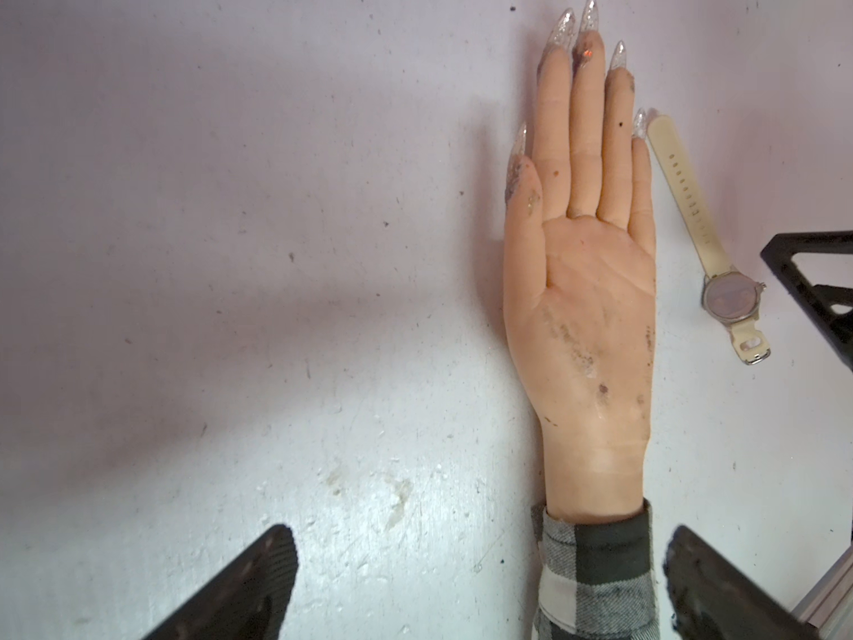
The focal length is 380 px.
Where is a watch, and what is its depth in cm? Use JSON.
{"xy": [730, 290], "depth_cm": 27.1}
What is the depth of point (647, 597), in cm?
16.8
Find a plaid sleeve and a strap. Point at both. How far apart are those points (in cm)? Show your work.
Plaid sleeve: pixel (594, 624), depth: about 15.9 cm
Strap: pixel (662, 135), depth: about 22.8 cm
Difference in the image plane: about 23.5 cm
Depth difference = 22.8 - 15.9 = 6.9 cm
Total distance = sqrt(difference in the image plane^2 + depth difference^2) = sqrt(23.5^2 + 6.9^2) = 24.5 cm
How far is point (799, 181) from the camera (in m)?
0.34
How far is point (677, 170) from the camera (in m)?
0.24
